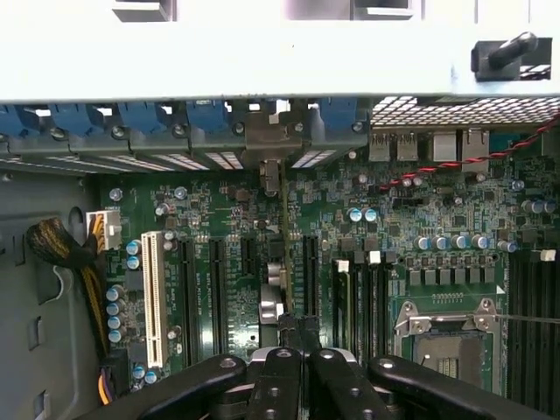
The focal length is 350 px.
The 3D distance between pixel x=340, y=370 and pixel x=451, y=176 comes to 183 mm.
Measured from the camera, pixel x=342, y=320 is 229 mm away.
For pixel x=222, y=106 versus pixel x=451, y=176, closer to the camera is pixel x=222, y=106.
The scene depth at pixel x=161, y=157 is 143 mm.
Looking through the camera, pixel x=340, y=370 is about 94 mm away.
The scene depth at pixel x=245, y=12 is 236 mm.
The real-world distance between pixel x=342, y=320 and pixel x=245, y=12 is approximately 220 mm.
The range from the camera to pixel x=535, y=227 is 237 mm.
